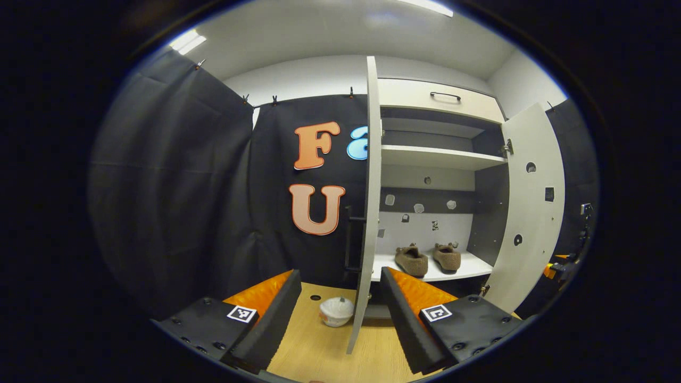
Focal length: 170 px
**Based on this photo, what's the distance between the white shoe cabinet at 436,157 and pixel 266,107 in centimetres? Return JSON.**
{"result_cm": 118.2}

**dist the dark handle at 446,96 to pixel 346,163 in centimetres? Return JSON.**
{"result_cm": 66.8}

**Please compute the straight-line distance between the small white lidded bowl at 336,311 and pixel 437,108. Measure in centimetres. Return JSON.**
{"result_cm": 96.3}

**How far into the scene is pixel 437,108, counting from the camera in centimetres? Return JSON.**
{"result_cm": 45.7}

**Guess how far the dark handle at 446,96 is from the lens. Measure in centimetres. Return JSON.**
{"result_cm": 44.1}

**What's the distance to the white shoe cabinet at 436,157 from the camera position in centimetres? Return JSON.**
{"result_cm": 54.6}

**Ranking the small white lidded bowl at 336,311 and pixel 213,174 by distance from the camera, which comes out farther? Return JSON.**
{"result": "pixel 213,174"}

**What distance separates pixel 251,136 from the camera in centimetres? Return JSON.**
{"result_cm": 105.2}

